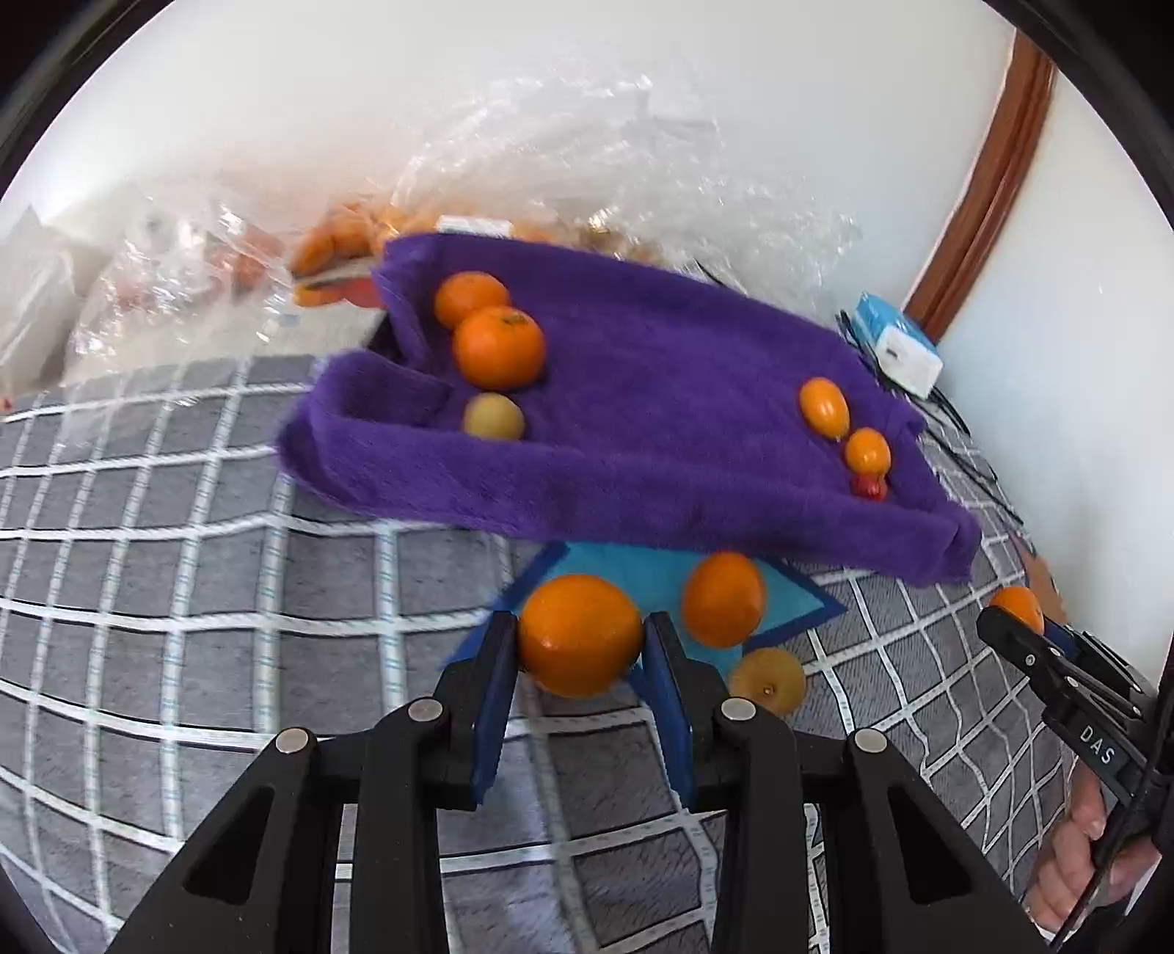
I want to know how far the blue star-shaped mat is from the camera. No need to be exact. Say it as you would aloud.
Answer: seventeen centimetres
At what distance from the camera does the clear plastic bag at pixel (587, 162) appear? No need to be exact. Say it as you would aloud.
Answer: thirty centimetres
